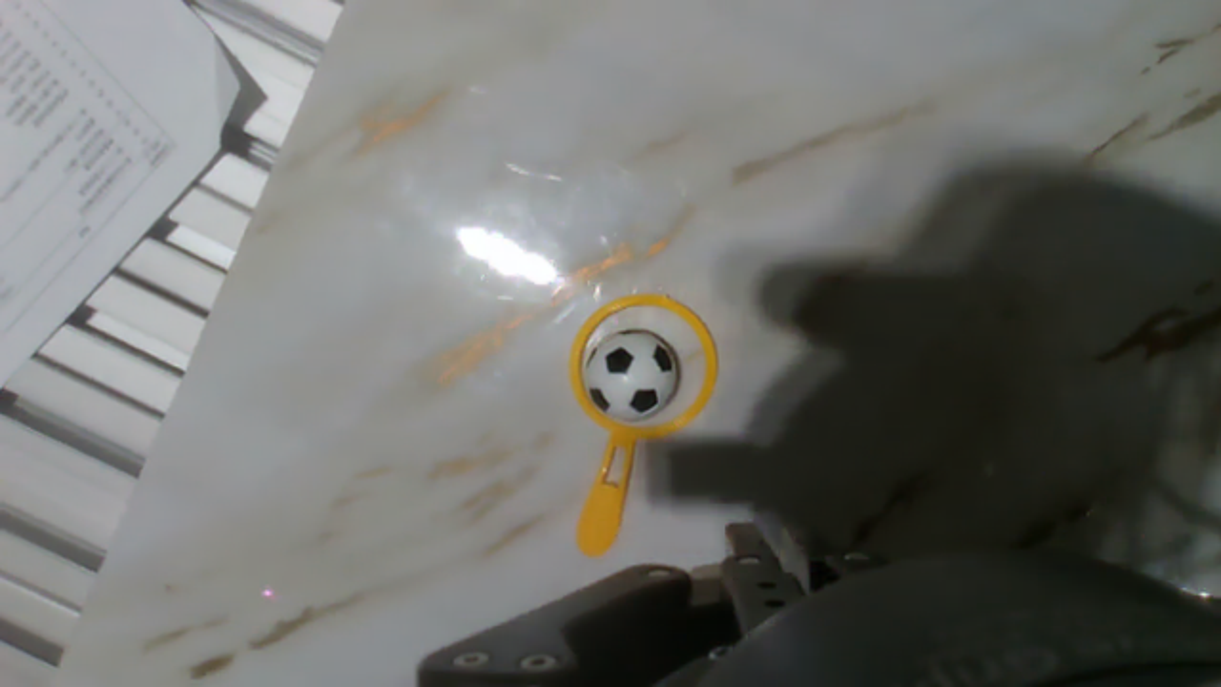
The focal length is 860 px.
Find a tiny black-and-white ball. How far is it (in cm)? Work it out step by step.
Pixel: (632, 374)
Opposite edges: (582, 377), (678, 377)
Span in the image = 678 - 582 = 96 px
Real span: about 3.6 cm
Distance from the camera = focal length * real span / span in the image = 860 * 3.6 / 96 = 32.2 cm
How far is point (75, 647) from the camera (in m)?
0.363
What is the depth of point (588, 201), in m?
0.348
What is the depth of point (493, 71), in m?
0.343
